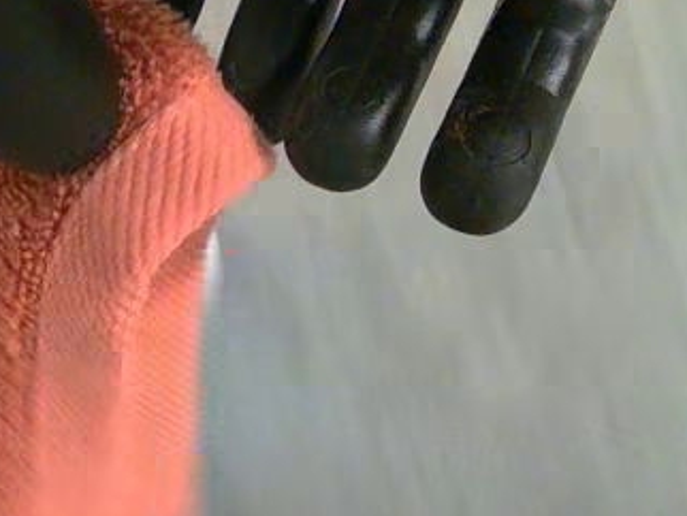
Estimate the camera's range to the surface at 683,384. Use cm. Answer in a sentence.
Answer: Seen from the camera, the surface at 683,384 lies at a depth of 67.3 cm.
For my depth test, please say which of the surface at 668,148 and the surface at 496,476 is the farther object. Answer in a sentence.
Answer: Checking the surface at 668,148 against the surface at 496,476, the farther from the camera turns out to be the surface at 496,476.
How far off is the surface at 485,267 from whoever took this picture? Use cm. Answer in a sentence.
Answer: From where the picture was taken, the surface at 485,267 is about 63.6 cm away.
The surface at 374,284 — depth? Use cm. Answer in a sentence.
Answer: The surface at 374,284 sits 65.1 cm from the camera.
